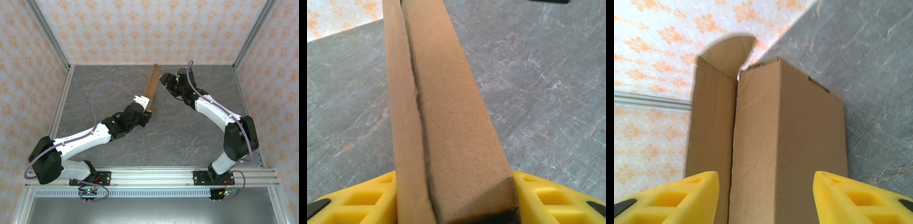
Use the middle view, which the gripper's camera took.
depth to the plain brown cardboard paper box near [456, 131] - 8.3 cm
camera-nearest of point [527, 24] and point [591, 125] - Point [591, 125]
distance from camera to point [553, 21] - 42.6 cm
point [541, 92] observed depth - 32.5 cm
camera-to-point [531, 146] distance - 27.6 cm
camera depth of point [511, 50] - 38.2 cm
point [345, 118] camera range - 31.6 cm
